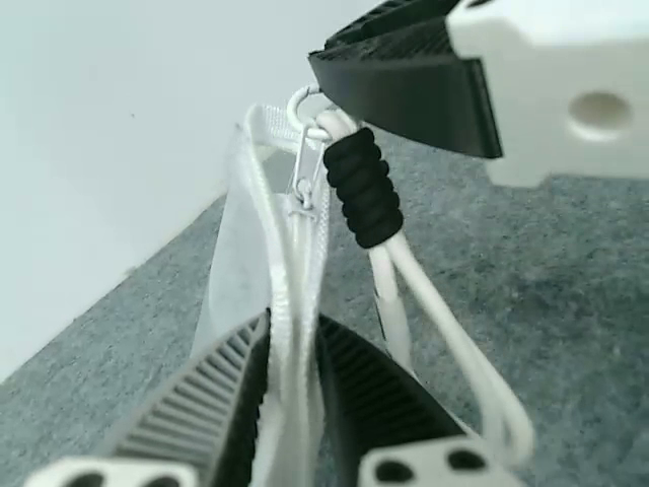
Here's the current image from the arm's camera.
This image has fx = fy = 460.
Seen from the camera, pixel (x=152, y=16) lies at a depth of 383 millimetres.
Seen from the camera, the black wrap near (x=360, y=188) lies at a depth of 116 millimetres.
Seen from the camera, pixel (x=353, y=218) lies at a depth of 120 millimetres.
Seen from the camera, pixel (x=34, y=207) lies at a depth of 381 millimetres.
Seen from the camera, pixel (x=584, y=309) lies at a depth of 234 millimetres.
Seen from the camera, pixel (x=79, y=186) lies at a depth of 398 millimetres.
